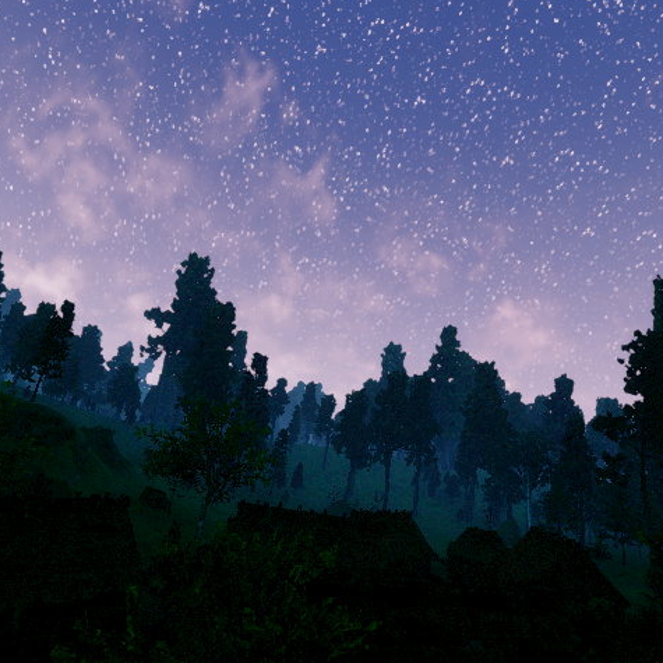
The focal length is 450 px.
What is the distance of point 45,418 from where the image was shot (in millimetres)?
63512

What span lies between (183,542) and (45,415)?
28.5 metres

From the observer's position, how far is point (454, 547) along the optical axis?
55.8 m

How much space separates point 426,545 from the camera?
59.5 metres

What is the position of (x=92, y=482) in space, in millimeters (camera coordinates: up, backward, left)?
(-21388, -63858, 33741)

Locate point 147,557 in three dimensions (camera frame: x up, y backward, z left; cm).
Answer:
(-2289, -4505, 1861)

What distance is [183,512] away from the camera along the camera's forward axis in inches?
2658

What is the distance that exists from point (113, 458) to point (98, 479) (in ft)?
36.6

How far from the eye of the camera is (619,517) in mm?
67739

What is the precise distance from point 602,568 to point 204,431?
65.1 m

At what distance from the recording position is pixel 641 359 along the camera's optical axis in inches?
2686

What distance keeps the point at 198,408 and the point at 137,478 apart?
139ft

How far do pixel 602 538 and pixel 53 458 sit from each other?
84.0 metres

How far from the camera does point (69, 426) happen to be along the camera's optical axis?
217 ft

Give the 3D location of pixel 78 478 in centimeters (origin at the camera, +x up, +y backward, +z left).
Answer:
(-2040, -6273, 3503)

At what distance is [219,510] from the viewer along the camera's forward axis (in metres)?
78.3

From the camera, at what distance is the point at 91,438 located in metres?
73.0

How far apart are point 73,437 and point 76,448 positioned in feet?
5.77
